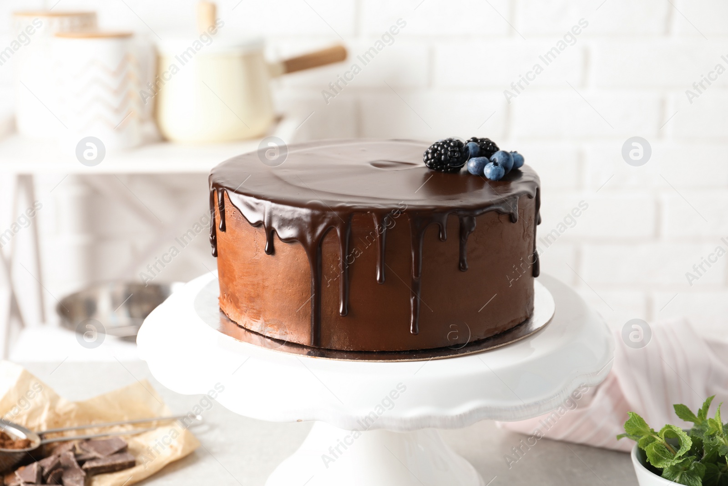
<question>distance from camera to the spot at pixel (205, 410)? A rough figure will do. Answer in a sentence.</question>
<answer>The spot at pixel (205, 410) appears at a camera distance of 50 in.</answer>
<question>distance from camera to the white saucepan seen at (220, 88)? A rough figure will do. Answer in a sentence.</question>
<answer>The white saucepan seen at (220, 88) appears at a camera distance of 57 in.</answer>
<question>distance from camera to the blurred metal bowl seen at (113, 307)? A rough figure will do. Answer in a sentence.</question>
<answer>The blurred metal bowl seen at (113, 307) appears at a camera distance of 64 in.</answer>
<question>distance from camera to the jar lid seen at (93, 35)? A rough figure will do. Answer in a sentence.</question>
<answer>The jar lid seen at (93, 35) appears at a camera distance of 55 in.</answer>
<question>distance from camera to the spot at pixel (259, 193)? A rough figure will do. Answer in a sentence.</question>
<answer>The spot at pixel (259, 193) appears at a camera distance of 41 in.</answer>
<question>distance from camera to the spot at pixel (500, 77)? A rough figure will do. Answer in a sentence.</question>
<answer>The spot at pixel (500, 77) appears at a camera distance of 66 in.</answer>
